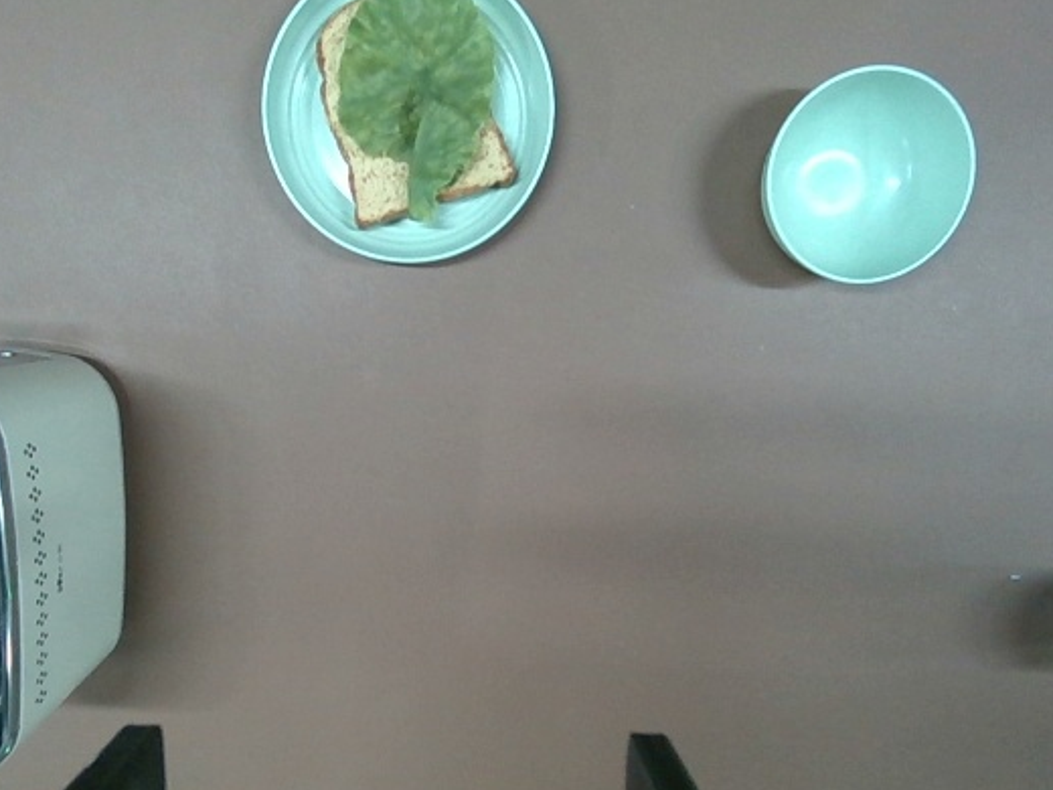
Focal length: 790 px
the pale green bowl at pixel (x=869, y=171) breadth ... 5.2 in.
